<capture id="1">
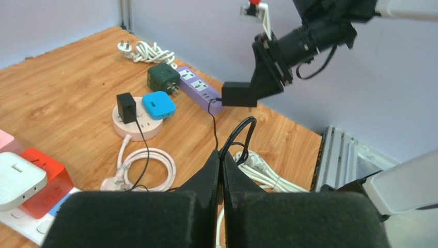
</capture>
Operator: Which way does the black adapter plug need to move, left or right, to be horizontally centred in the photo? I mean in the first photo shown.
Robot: right
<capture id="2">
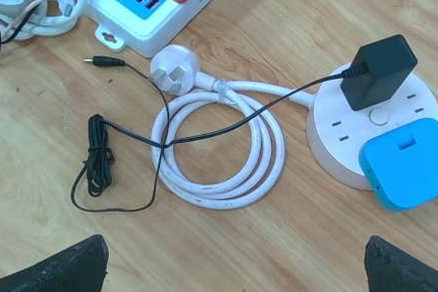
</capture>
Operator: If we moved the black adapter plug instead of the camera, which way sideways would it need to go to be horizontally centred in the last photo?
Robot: left
